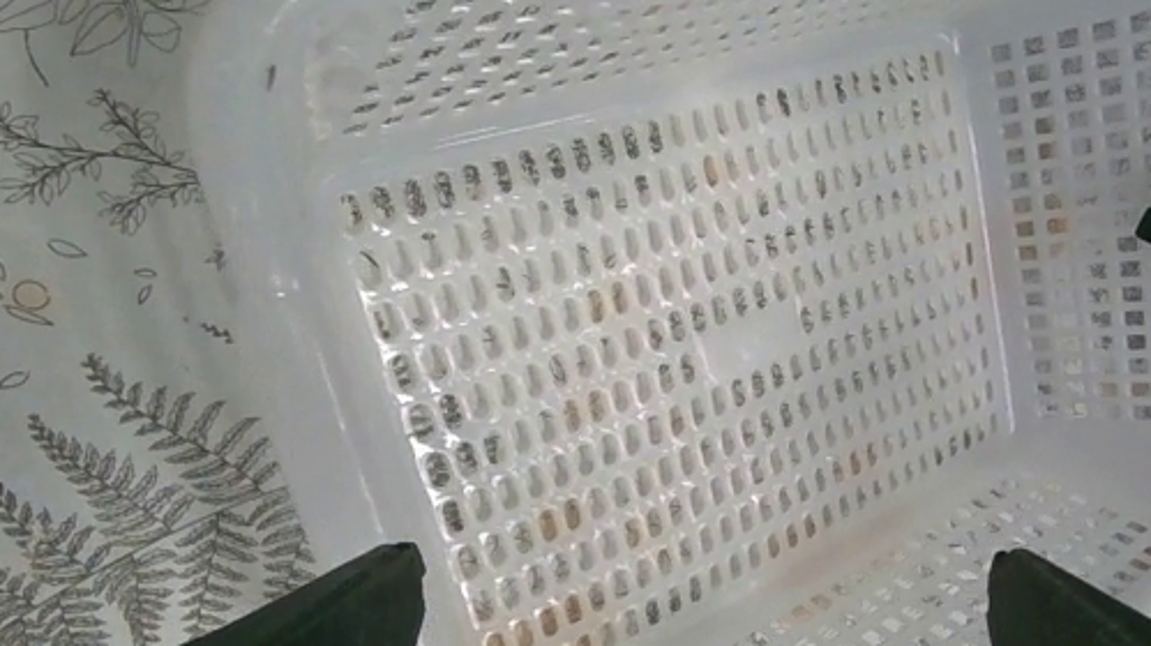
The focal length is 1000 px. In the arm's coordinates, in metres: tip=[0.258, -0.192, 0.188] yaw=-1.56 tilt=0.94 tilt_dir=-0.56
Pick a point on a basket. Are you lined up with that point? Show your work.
Basket: at (690, 155)
Going straight down, the gripper lands at: (349, 432)
Error right in the picture ≈ 0.119 m
Error up in the picture ≈ 0.089 m
Picture right, in the arm's axes = (cos(yaw), sin(yaw)) = (cos(-1.56), sin(-1.56)) = (0.011, -1.000)
Picture up, in the arm's axes = (-sin(yaw), cos(yaw)) = (1.000, 0.011)
Move = error right × picture right + error up × picture up = 0.119 × (0.011, -1.000) + 0.089 × (1.000, 0.011) = (0.090, -0.118) m
New position = tip + move = (0.258, -0.192) + (0.090, -0.118) = (0.348, -0.310) m
Length of the move = √(0.090² + (-0.118)²) = 0.148 m
Lined up (within 0.02 m)? 0.148 ≥ 0.02, so no
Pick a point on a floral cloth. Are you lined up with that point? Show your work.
Floral cloth: at (19, 520)
Going straight down, the gripper lands at: (349, 432)
Error right in the picture ≈ -0.081 m
Error up in the picture ≈ -0.016 m
Picture right, in the arm's axes = (cos(yaw), sin(yaw)) = (cos(-1.56), sin(-1.56)) = (0.011, -1.000)
Picture up, in the arm's axes = (-sin(yaw), cos(yaw)) = (1.000, 0.011)
Move = error right × picture right + error up × picture up = -0.081 × (0.011, -1.000) + (-0.016) × (1.000, 0.011) = (-0.017, 0.081) m
New position = tip + move = (0.258, -0.192) + (-0.017, 0.081) = (0.241, -0.111) m
Length of the move = √((-0.017)² + 0.081²) = 0.083 m
Lined up (within 0.02 m)? 0.083 ≥ 0.02, so no
